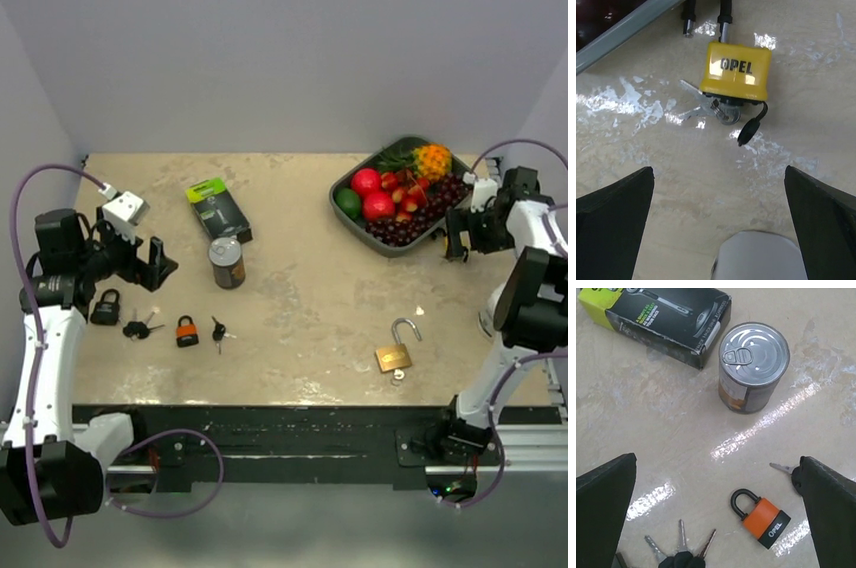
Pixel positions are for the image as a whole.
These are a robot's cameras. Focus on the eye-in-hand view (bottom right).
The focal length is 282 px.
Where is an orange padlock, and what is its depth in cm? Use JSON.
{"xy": [763, 519], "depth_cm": 33.0}
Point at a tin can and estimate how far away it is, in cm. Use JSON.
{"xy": [753, 366], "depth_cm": 29.3}
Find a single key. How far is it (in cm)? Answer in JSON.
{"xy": [784, 468], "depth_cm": 36.8}
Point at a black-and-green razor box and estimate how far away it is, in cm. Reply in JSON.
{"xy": [655, 301], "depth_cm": 37.0}
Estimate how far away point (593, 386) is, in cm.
38.8
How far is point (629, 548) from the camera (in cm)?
33.5
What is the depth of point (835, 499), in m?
0.100
